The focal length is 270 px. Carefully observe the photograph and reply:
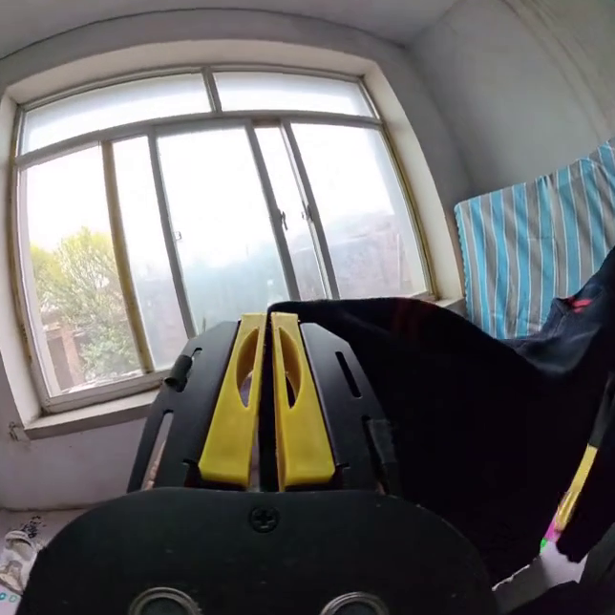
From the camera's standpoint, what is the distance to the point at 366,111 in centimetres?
219.5

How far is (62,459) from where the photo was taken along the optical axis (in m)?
0.903

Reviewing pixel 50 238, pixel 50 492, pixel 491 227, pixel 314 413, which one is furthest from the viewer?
pixel 491 227

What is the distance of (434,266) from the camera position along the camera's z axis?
2268 mm

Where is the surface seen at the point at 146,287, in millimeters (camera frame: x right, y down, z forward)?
(-974, -129, 1437)

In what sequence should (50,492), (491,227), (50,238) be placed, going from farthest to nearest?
(491,227) → (50,238) → (50,492)

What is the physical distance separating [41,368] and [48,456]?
57.3 cm

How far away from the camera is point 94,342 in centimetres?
129.3

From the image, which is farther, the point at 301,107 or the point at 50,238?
the point at 301,107

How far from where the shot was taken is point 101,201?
130.8 centimetres

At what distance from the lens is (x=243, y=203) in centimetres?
170.3

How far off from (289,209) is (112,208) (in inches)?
47.80

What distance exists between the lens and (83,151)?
1232 mm

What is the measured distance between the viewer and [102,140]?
4.190 ft

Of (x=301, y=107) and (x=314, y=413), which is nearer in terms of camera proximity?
(x=314, y=413)

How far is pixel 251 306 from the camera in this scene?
5.492 ft

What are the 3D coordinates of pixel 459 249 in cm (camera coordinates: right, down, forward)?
(127.7, -47.5, 204.9)

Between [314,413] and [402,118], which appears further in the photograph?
[402,118]

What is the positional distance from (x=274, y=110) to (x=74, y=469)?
2814mm

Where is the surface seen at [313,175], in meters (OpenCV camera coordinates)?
(0.076, -1.019, 1.952)

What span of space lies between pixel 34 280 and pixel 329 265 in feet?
6.739

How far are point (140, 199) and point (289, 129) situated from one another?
1251mm

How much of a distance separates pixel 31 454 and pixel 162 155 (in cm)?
207.5
